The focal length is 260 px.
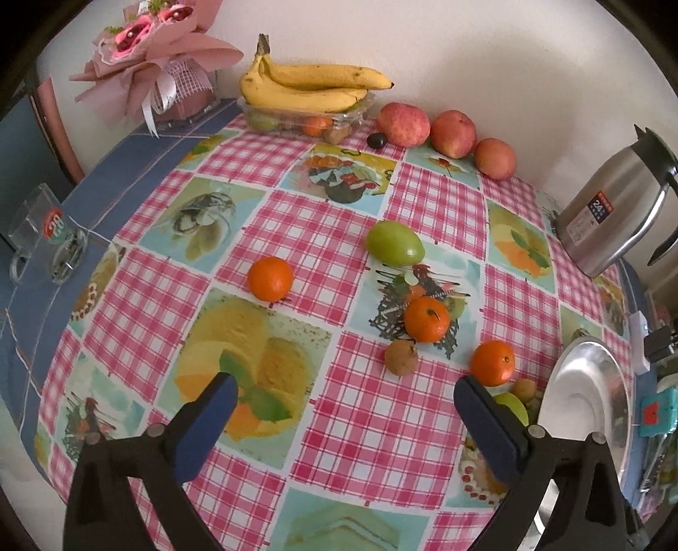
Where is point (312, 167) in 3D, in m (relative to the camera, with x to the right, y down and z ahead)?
(-0.037, -0.157, 0.283)

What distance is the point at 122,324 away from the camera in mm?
179

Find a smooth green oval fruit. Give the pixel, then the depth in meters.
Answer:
(394, 244), 0.211 meters

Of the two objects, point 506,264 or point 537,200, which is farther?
point 537,200

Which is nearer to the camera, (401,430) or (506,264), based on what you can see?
(401,430)

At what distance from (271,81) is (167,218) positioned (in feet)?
0.808

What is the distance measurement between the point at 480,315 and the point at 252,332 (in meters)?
0.205

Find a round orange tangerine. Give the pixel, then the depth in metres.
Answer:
(270, 279), 0.187 metres

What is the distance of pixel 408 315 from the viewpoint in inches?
7.70

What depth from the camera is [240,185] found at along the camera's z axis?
26.3cm

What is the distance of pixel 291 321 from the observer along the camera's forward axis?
203 mm

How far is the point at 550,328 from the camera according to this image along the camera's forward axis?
0.745 feet

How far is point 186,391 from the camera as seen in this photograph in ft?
0.546

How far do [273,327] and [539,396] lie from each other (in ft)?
0.863

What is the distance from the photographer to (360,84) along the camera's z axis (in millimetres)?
272

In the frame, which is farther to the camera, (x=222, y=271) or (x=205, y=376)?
(x=222, y=271)

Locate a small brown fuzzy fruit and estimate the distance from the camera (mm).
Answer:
(401, 358), 178 mm

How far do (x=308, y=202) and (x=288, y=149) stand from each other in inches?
4.30

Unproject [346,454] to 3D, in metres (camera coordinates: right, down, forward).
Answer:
(0.002, 0.112, 0.163)

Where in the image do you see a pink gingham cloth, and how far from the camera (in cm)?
[305, 237], 23.9 cm

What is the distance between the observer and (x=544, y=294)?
0.245 m
